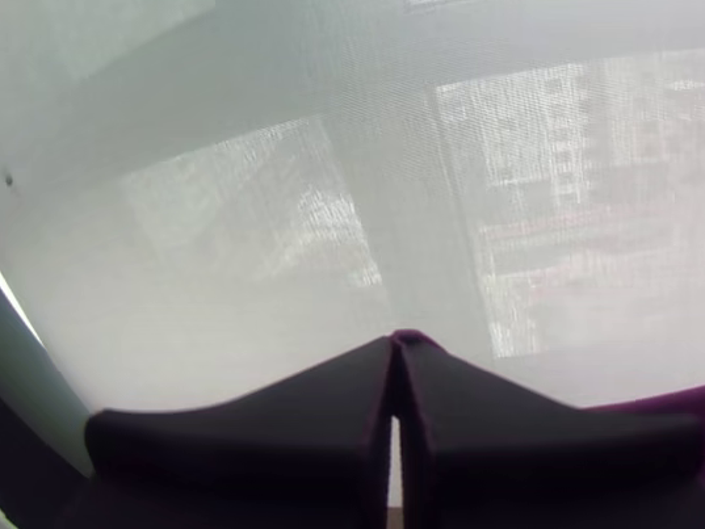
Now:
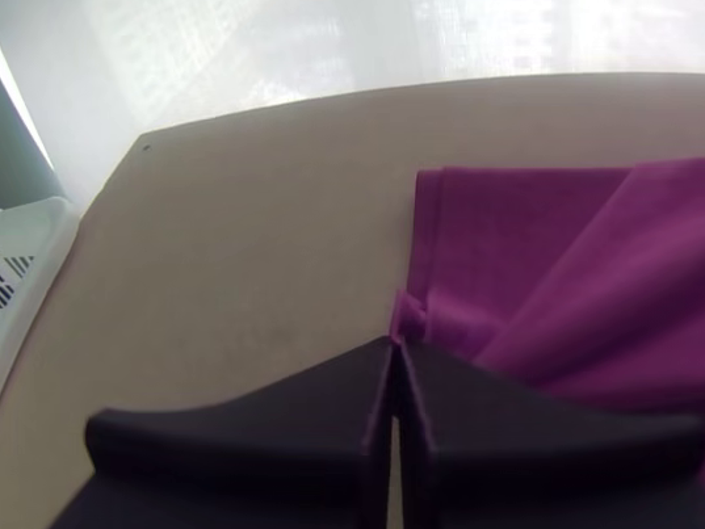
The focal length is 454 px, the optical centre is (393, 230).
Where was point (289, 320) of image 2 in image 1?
out of view
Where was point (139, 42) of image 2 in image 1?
[129, 288]
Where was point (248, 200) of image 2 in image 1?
out of view
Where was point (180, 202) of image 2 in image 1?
out of view
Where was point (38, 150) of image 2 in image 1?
[48, 356]
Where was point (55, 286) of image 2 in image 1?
out of view
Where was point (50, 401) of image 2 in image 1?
out of view
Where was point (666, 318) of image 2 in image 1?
out of view
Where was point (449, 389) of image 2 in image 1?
on the gripper
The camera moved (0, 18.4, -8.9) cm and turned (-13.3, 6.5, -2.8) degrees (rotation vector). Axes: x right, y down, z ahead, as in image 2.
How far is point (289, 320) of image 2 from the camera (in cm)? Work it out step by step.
Same point in image 1: out of view, so can't triangulate
Depth ≈ 18.1 cm
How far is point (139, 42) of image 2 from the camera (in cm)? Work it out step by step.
Same point in image 1: (129, 288)
Lens distortion: too large to triangulate
Depth ≈ 45.7 cm
